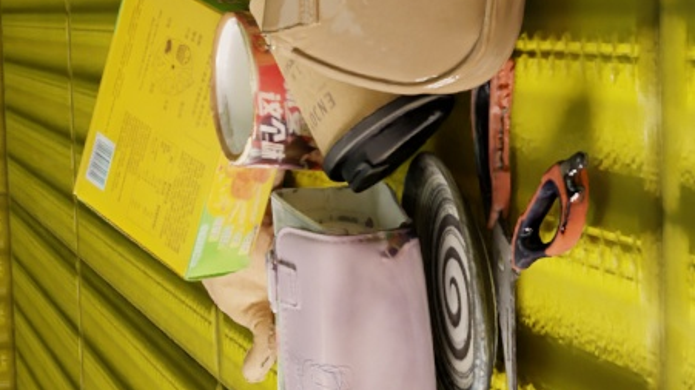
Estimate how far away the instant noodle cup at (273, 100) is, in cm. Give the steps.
Endpoints: (245, 12), (245, 168)
Actual size ≈ 10.9 cm
Size in the image = 168 − 12 = 156 px
Focal length ≈ 1410 px
Distance = focal length × actual size / size in the image = 1410 × 10.9 / 156 = 98.5 cm
